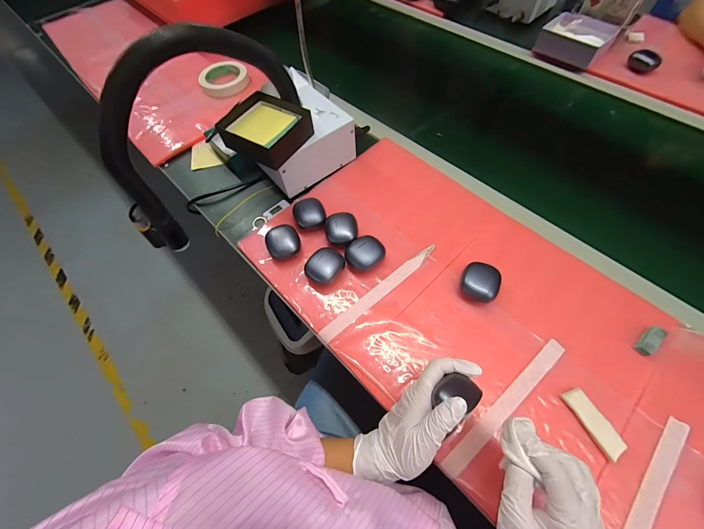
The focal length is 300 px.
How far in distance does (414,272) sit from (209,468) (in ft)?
1.096

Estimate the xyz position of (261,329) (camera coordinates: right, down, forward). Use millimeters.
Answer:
(-404, 290, 1337)

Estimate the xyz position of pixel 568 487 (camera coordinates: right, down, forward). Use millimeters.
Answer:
(168, 173, 233)

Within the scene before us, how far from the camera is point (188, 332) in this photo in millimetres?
1231

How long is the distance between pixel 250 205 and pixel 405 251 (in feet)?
0.958

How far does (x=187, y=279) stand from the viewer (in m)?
1.269

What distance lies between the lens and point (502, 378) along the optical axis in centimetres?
36.9

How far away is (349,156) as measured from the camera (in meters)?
0.548

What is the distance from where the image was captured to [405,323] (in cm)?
41.1

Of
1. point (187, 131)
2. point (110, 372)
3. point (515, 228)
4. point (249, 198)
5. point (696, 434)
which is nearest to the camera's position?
point (696, 434)

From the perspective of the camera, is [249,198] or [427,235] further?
[249,198]

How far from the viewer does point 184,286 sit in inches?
50.28

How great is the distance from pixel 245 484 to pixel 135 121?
0.800m

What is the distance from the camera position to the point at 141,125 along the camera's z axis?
69.1 centimetres

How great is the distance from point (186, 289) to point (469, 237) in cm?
120.9

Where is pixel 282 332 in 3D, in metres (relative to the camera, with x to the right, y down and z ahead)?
(-0.195, 0.190, 0.845)

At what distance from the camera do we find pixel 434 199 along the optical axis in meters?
0.512

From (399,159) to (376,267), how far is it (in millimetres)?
233

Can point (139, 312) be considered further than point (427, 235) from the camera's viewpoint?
Yes

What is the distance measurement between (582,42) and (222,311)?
1408mm

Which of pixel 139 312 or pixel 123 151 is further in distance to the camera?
pixel 139 312

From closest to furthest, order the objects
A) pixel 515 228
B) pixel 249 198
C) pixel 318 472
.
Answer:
pixel 318 472 < pixel 515 228 < pixel 249 198

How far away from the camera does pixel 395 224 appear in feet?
1.598
